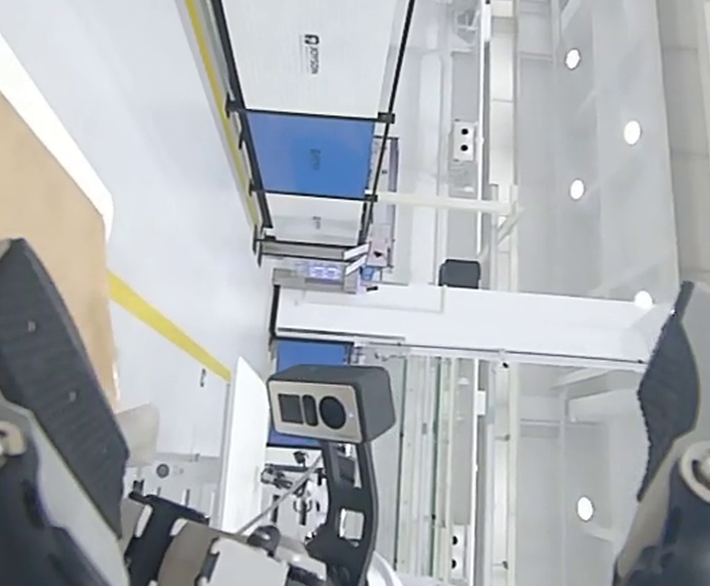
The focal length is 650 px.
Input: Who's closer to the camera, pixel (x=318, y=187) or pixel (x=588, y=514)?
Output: pixel (x=318, y=187)
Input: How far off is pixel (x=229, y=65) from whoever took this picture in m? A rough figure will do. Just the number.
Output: 3.7
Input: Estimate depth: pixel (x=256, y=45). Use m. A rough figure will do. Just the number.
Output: 3.5
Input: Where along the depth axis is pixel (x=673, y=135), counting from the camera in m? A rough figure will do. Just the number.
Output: 6.9
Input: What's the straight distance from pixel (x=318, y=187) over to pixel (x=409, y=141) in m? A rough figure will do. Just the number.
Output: 2.6
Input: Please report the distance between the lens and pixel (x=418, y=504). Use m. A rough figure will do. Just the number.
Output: 7.6
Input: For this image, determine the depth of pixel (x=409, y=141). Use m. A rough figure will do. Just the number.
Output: 7.5
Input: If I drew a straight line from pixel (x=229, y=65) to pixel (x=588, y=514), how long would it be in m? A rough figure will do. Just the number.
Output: 6.4
